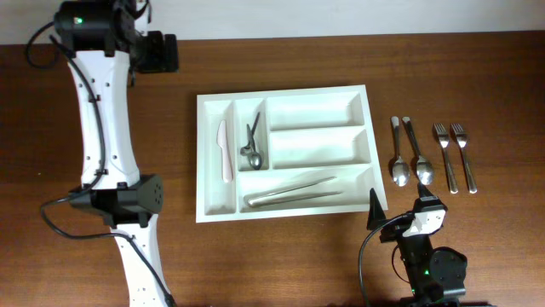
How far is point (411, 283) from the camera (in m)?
0.68
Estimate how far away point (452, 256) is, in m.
0.61
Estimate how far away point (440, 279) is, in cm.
59.0
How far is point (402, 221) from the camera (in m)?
0.70
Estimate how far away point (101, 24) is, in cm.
47.9
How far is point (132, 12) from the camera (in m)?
0.58
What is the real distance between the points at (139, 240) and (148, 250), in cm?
2.6
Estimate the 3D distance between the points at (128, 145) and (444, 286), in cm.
50.5
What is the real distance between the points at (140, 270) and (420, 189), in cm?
54.0
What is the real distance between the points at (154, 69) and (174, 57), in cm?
4.5
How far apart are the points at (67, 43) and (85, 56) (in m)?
0.03
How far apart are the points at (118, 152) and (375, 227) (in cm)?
46.4
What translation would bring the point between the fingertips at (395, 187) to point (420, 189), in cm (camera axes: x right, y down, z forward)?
4.9, 0.5, -0.1
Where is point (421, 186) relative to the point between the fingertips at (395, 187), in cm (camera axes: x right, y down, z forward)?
4.9, -0.3, -1.0
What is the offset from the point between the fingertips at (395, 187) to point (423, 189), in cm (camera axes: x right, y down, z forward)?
5.0, 0.4, -1.5
